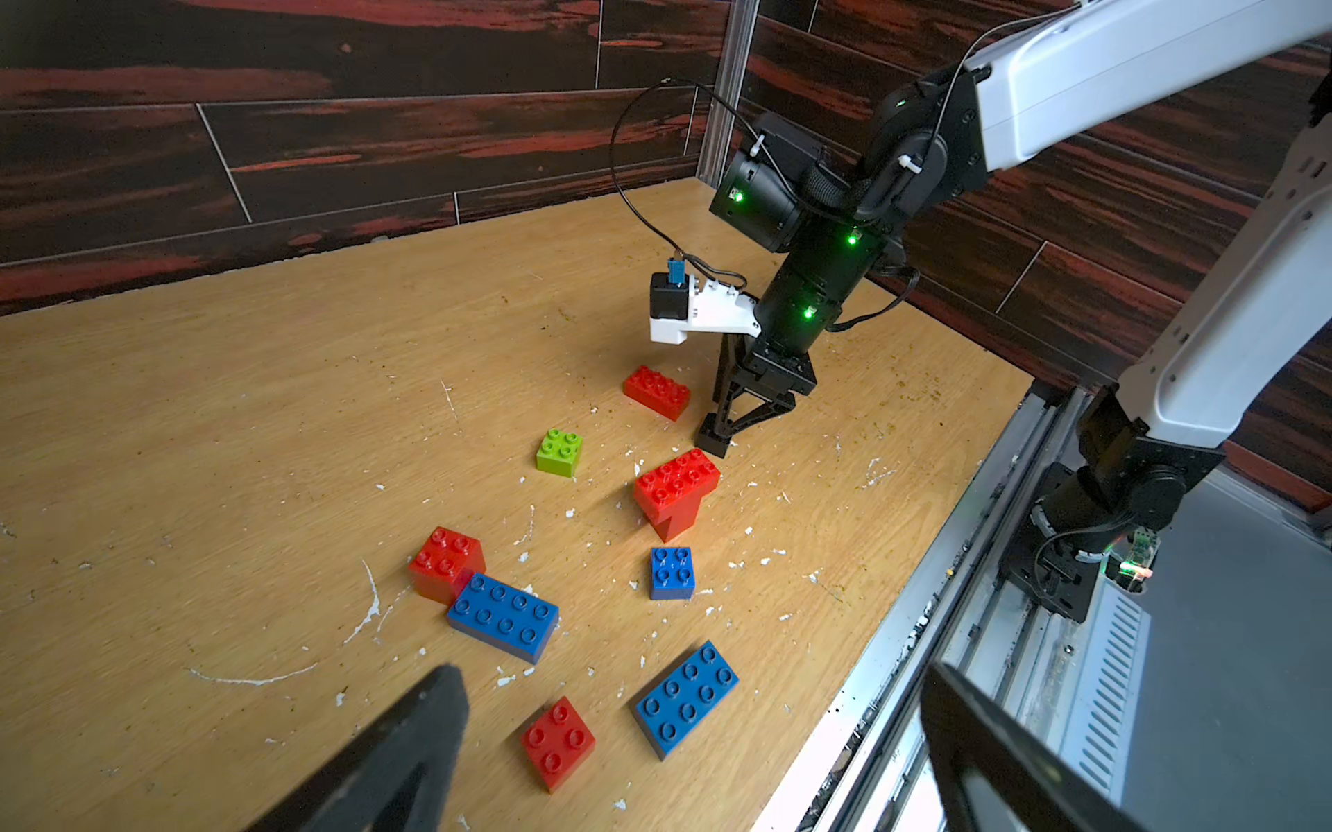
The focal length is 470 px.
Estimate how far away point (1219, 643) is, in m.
0.410
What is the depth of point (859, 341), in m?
0.647
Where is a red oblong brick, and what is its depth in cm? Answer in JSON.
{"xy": [656, 390], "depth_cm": 47.4}
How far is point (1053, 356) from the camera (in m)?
0.684
